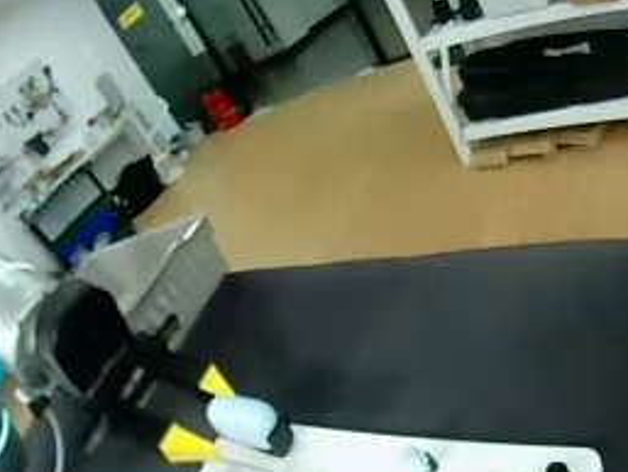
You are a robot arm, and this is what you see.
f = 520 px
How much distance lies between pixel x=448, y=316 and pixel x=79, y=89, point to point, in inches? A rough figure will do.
202 in

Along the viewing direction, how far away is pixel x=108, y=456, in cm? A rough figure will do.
50 cm

